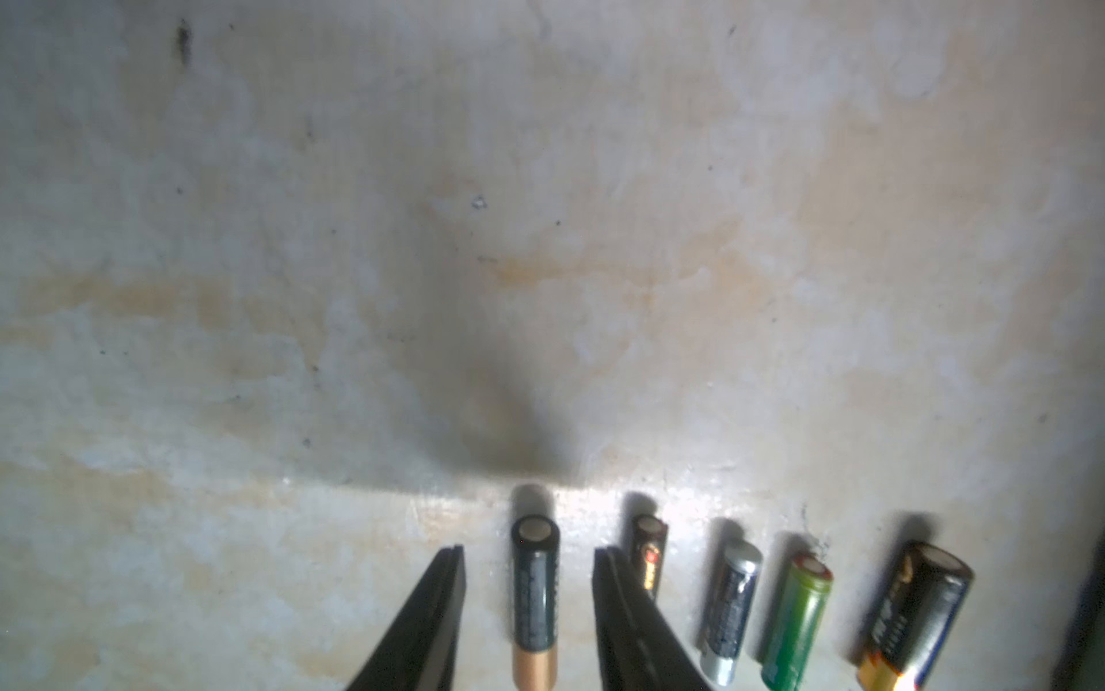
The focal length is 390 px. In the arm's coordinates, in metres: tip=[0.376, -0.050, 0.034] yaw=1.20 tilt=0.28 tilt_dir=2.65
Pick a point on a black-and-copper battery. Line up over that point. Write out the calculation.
Black-and-copper battery: pixel (534, 598)
Where the gripper would land: (537, 545)
Error right in the image ≈ -0.001 m
Error up in the image ≈ -0.015 m
Image right, in the arm's axes = (cos(yaw), sin(yaw)) = (cos(1.20), sin(1.20)) = (0.362, 0.932)
Image up, in the arm's axes = (-sin(yaw), cos(yaw)) = (-0.932, 0.362)
Move = error right × image right + error up × image up = -0.001 × (0.362, 0.932) + (-0.015) × (-0.932, 0.362) = (0.014, -0.006) m
New position = tip + move = (0.376, -0.050) + (0.014, -0.006) = (0.390, -0.056) m
Distance to move = √(0.014² + (-0.006)²) = 0.015 m
Already lined up (within 0.02 m)? 0.015 < 0.02, so yes
